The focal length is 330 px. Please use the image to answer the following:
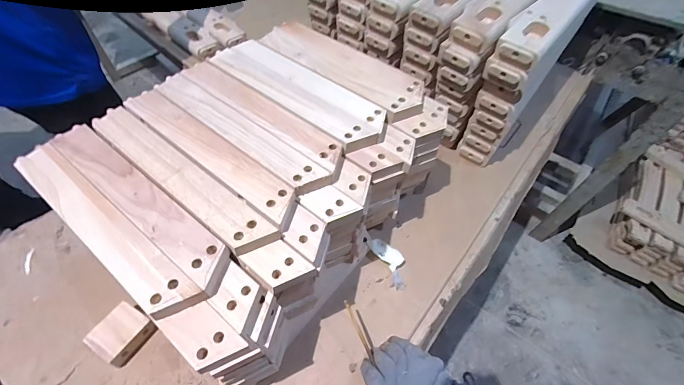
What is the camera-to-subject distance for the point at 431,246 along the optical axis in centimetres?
54.7

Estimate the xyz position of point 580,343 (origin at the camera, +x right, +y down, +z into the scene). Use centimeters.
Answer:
(87.9, 55.8, 121.4)

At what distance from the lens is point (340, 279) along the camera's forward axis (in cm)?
50.1

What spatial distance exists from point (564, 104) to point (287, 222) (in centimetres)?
75.4

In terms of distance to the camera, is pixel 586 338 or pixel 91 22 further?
pixel 91 22

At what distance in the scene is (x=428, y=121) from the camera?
471 millimetres

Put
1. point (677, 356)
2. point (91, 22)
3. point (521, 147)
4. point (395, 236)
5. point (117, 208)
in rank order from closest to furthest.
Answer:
1. point (117, 208)
2. point (395, 236)
3. point (521, 147)
4. point (677, 356)
5. point (91, 22)

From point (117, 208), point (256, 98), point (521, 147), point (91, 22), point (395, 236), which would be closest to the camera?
point (117, 208)

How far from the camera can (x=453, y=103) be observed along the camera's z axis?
587mm

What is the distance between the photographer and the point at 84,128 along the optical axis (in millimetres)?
416

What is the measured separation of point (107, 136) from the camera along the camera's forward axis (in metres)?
0.409

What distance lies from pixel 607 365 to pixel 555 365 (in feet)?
0.616

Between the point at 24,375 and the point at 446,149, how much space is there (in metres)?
0.746

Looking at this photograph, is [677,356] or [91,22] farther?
[91,22]

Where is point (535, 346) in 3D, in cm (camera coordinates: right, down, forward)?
(70.7, 56.4, 120.6)

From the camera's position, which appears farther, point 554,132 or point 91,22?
point 91,22

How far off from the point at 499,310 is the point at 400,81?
113.3cm

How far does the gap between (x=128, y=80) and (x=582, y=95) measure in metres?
2.195

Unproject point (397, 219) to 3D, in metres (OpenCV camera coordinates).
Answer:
(0.097, 0.048, 0.577)

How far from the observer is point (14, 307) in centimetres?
47.7

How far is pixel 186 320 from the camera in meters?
0.309

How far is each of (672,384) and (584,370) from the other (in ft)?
0.985

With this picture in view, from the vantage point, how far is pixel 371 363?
1.348ft
